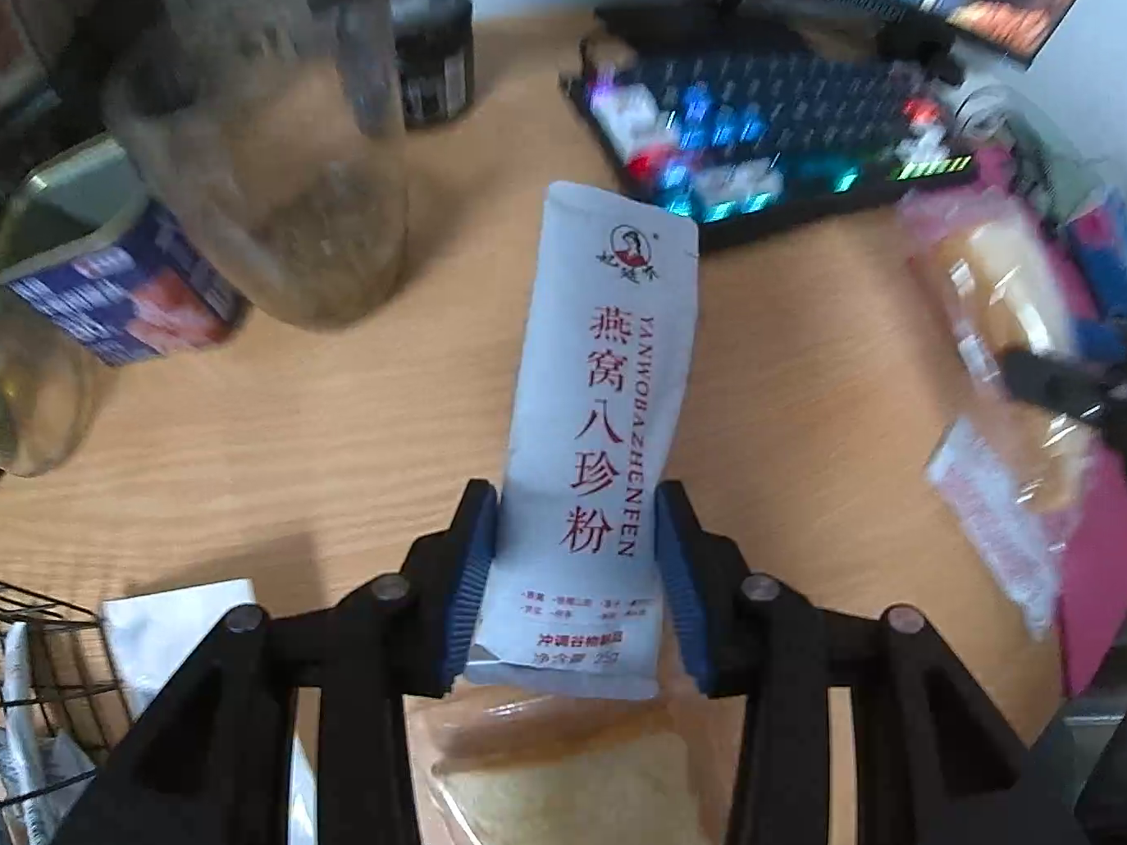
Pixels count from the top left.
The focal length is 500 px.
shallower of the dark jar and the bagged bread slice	The bagged bread slice.
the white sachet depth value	4.8 inches.
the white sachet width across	1.6 inches.
